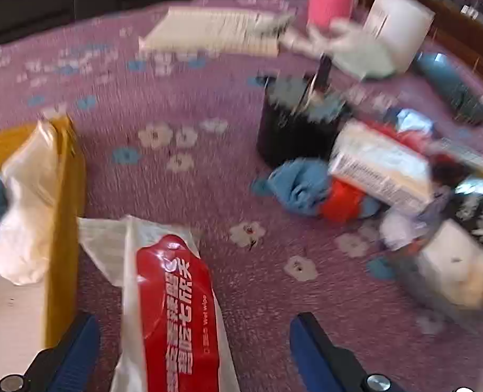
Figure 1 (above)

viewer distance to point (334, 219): 7.8 inches
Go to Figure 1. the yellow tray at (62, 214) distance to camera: 6.1 inches
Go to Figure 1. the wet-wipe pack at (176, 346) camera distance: 4.4 inches
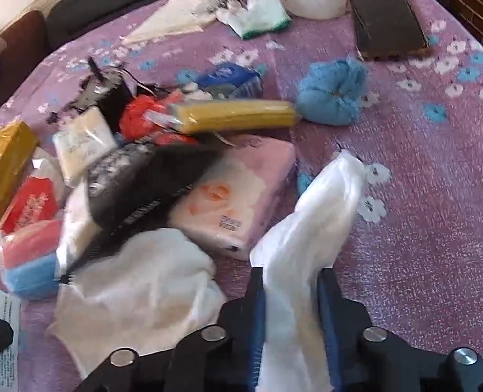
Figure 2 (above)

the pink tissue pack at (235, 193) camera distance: 6.7 inches
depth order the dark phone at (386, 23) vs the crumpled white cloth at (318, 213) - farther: The dark phone
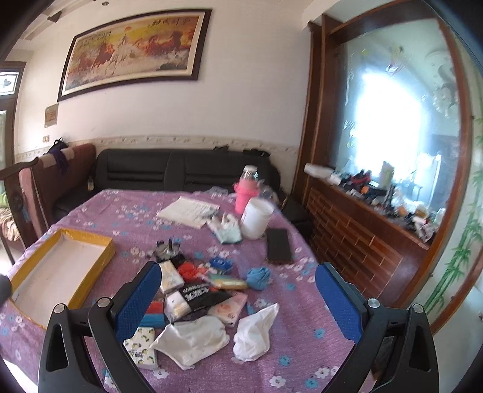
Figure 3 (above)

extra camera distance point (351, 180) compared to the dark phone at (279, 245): 20.4 inches
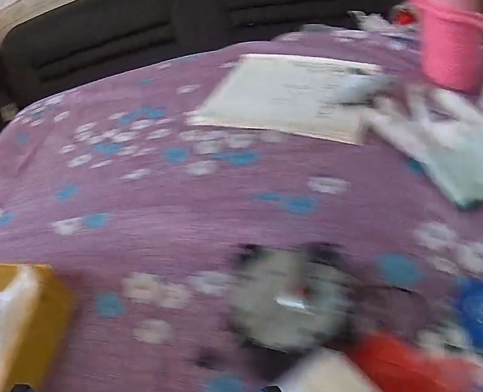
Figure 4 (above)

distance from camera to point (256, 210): 11.8 inches
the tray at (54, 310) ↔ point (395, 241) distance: 9.9 inches
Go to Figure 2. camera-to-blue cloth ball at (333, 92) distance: 7.8 inches
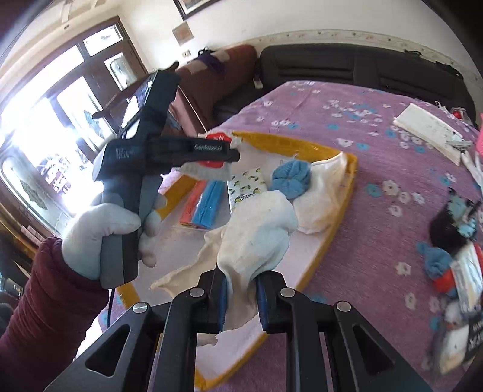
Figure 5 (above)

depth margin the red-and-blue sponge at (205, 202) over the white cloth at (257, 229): 6.4 inches
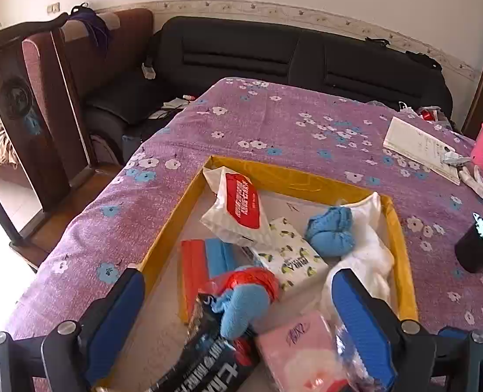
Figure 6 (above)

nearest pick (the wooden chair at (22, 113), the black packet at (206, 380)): The black packet
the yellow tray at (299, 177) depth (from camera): 12.3 inches
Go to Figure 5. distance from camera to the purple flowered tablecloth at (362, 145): 10.3 inches
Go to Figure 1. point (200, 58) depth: 15.1 inches
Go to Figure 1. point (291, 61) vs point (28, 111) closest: Point (28, 111)
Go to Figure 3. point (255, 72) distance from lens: 60.0 inches
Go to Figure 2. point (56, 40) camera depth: 53.1 inches
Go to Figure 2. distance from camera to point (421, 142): 7.2 inches
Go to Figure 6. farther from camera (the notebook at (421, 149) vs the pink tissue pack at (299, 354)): The notebook
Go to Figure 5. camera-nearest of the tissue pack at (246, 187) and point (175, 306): Point (175, 306)
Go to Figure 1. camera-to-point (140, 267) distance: 4.8 inches
